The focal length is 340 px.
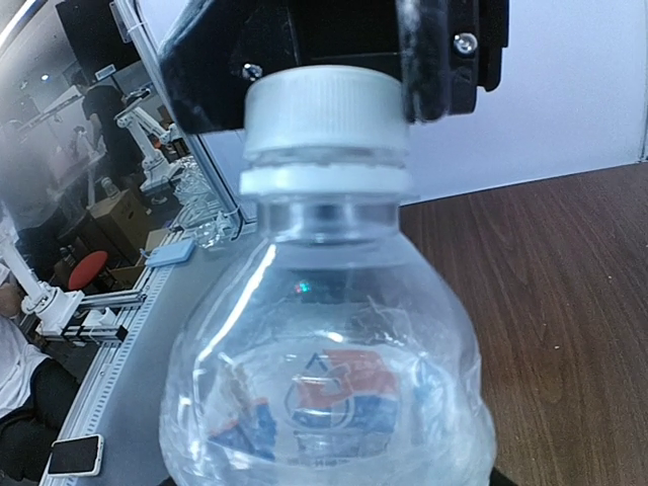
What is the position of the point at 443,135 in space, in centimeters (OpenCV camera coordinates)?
(22.1, -20.4, 61.6)

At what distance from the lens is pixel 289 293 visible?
0.226 feet

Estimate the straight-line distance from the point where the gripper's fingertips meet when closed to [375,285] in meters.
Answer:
0.051

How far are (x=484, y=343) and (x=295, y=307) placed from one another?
0.410m

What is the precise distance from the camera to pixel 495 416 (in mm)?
324

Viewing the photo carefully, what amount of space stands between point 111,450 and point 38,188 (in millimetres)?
2653

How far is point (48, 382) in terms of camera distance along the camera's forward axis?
0.631 meters

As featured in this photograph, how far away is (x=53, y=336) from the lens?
0.705 metres

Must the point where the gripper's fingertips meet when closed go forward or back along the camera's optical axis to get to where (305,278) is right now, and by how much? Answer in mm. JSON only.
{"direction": "back", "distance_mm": 23}

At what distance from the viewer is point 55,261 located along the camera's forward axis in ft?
6.807

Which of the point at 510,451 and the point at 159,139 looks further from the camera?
the point at 159,139

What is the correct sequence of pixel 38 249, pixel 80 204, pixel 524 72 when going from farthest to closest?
pixel 80 204, pixel 38 249, pixel 524 72

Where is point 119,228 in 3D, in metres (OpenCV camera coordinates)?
(-1.620, -0.099, 2.330)

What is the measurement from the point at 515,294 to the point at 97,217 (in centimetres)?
280.9

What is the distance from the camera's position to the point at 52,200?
2.146 metres

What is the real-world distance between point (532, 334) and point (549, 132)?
1.422 feet

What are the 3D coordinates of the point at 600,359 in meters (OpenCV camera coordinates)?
(0.335, 0.146, 0.313)

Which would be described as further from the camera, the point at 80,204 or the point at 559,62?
the point at 80,204

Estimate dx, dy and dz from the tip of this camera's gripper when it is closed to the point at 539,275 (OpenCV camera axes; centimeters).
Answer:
(30.9, -0.3, 35.0)

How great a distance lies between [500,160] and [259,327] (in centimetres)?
69.6

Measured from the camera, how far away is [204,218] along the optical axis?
0.883m

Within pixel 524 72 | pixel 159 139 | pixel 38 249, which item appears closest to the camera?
pixel 524 72

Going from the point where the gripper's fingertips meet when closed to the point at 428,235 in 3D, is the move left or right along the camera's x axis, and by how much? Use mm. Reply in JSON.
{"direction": "right", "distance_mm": 174}

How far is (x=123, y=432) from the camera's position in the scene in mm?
450

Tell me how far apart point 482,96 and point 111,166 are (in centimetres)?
328.4

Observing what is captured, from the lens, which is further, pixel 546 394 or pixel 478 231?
pixel 478 231

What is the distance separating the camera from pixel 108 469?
0.396 m
